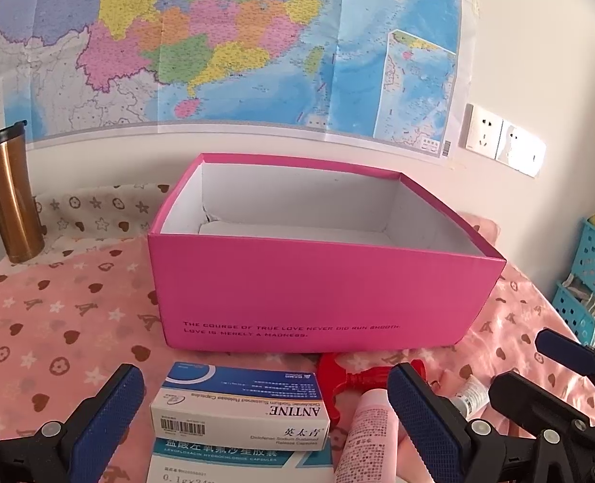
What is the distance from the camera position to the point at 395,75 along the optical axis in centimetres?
38.1

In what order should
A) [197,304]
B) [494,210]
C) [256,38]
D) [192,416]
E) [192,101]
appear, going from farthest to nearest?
1. [494,210]
2. [192,101]
3. [256,38]
4. [197,304]
5. [192,416]

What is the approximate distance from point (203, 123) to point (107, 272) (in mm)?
241

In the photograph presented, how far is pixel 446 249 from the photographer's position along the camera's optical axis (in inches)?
12.49

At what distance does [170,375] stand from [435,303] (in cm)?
21.0

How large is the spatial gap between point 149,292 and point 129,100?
0.928 ft

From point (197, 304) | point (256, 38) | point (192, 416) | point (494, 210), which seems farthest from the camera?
point (494, 210)

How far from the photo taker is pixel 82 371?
0.179 meters

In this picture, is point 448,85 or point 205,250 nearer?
point 205,250

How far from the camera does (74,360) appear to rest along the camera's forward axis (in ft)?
0.608

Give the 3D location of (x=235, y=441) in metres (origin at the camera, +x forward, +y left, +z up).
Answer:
(0.143, 0.035, -0.119)

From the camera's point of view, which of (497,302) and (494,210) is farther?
(494,210)

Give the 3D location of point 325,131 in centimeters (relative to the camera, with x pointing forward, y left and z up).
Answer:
(41.4, -4.4, 16.3)

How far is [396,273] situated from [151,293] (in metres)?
0.242

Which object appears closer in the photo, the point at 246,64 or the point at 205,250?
the point at 205,250

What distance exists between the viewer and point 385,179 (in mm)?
415

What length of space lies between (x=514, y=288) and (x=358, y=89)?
0.406 m

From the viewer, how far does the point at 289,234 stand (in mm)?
415

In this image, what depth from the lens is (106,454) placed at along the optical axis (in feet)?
0.185

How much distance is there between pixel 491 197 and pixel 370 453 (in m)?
0.553

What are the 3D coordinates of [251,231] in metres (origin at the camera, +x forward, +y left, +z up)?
(0.407, 0.063, 0.014)

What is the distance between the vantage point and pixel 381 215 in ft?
1.467

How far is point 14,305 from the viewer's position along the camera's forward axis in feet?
0.695
